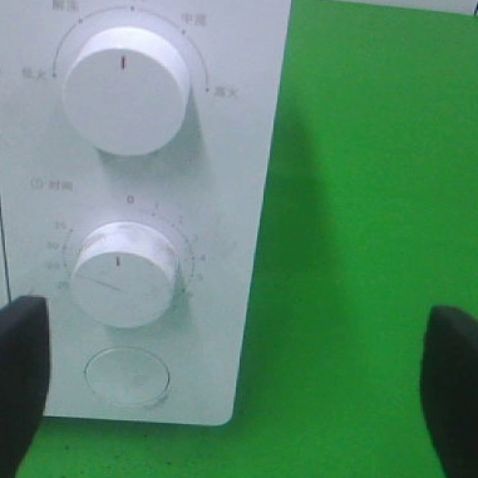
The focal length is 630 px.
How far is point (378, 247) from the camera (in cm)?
44.1
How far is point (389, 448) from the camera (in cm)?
30.4
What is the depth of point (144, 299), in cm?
22.6
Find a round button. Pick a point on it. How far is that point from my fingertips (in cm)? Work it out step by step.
Where the fingertips would meet: pixel (245, 344), depth ≈ 12.0 cm
Round button: pixel (127, 378), depth ≈ 26.9 cm
Ahead = object depth - fingertip depth = 26.9 - 12.0 = 14.9 cm
Right of the fingertips ≈ -5.0 cm
Down from the fingertips ≈ 5.3 cm
Distance = √(ahead² + right² + down²) = √(14.9² + (-5.0)² + 5.3²) = 16.6 cm
